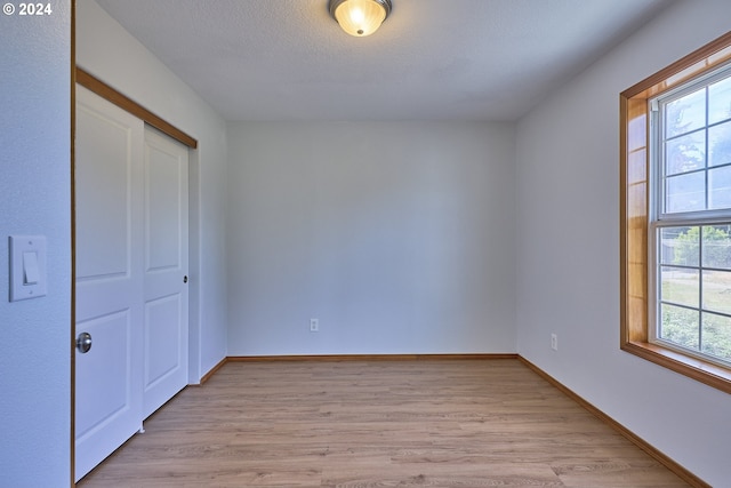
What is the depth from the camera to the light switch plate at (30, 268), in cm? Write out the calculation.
Edges: (27, 235), (28, 299)
Physical size parallel to the image plane ≈ 12.4 cm
Apparent size = √((28 - 27)² + (299 - 235)²) = 64 px
Focal length ≈ 350 px
Distance from the camera = focal length · physical size / apparent size = 350 · 12.4 / 64 = 67.8 cm
